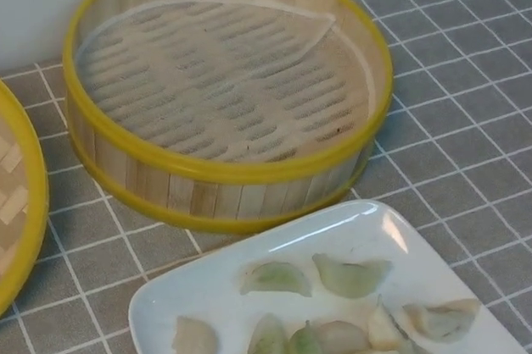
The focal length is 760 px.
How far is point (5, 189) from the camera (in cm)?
54.1
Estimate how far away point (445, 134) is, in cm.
67.5
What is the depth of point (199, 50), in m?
0.66
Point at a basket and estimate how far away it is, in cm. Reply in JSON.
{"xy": [226, 56], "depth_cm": 66.3}
